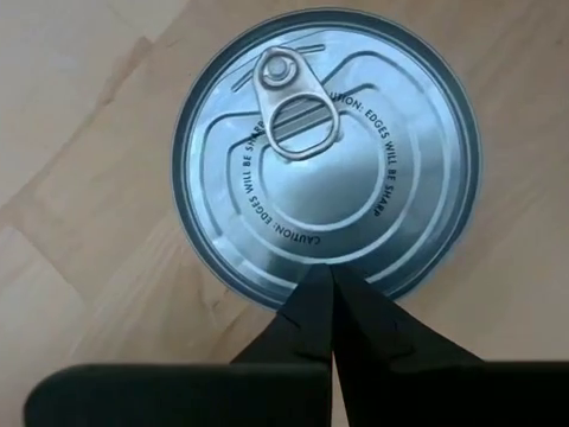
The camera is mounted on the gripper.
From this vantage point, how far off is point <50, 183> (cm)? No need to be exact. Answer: 15 cm
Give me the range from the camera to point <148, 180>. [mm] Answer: 146 mm
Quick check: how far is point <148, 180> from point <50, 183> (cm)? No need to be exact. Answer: 4 cm
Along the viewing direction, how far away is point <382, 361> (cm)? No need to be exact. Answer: 6 cm
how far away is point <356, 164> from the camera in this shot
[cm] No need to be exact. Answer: 11 cm
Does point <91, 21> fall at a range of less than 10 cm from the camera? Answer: no
